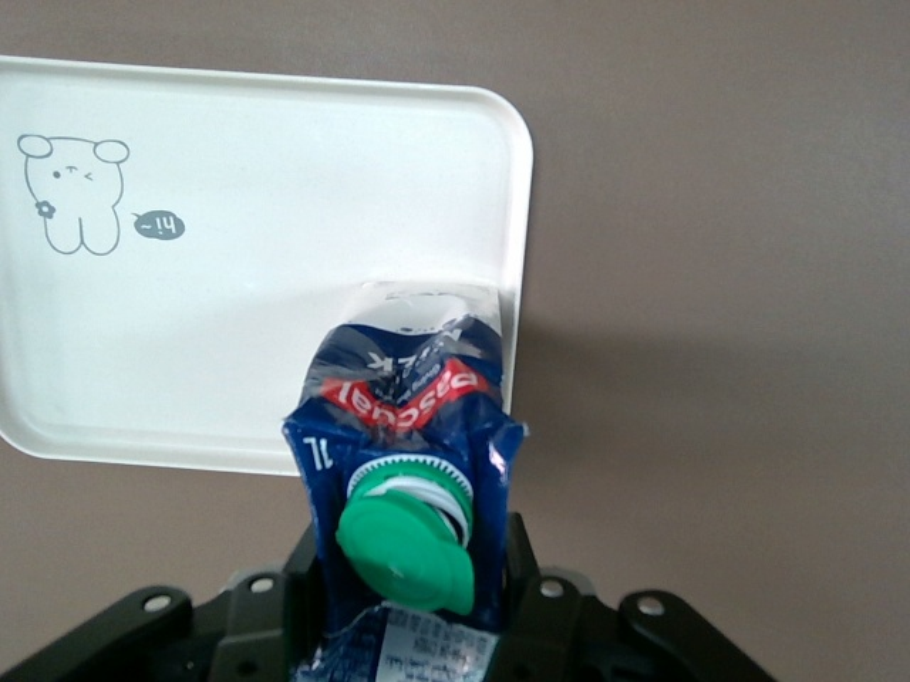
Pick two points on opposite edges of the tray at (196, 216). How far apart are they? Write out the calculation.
Physical span ≈ 22.7 cm
Edge pixels: (242, 470), (268, 76)
Span in the image = √((268 − 242)² + (470 − 76)²) = 395 px
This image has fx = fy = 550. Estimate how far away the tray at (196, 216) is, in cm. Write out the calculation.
Distance from the camera = focal length × physical span / span in the image = 550 × 22.7 / 395 = 31.6 cm
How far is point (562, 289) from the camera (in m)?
0.310
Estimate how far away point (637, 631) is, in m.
0.101
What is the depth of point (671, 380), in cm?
32.1
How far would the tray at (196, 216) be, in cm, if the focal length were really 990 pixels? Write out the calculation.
Distance from the camera = focal length × physical span / span in the image = 990 × 22.7 / 395 = 56.9 cm
